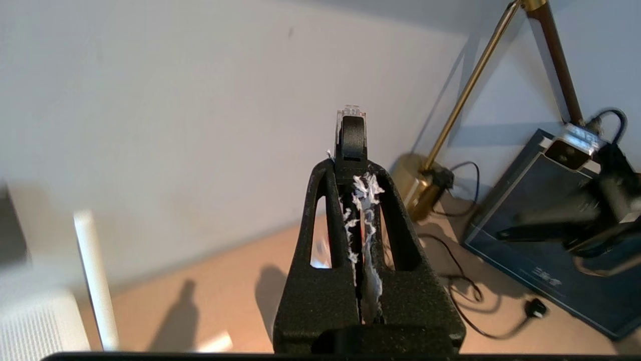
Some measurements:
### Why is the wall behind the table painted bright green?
The wall isn't green; it's a plain whitish grey.

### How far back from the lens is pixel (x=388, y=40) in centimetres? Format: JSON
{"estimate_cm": 44.5}

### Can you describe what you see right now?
A black gripper with ragged whitish material on it points over a light tan surface by a pale wall, with a brass-coloured stand, black cables and a dark flat panel on the right and some blurry white objects on the left.

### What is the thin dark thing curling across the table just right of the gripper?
A black cable

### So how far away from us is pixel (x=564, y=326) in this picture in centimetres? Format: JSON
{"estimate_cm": 57.3}

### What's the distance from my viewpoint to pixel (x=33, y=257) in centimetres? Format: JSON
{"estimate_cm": 29.7}

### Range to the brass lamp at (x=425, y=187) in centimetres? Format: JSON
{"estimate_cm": 62.1}

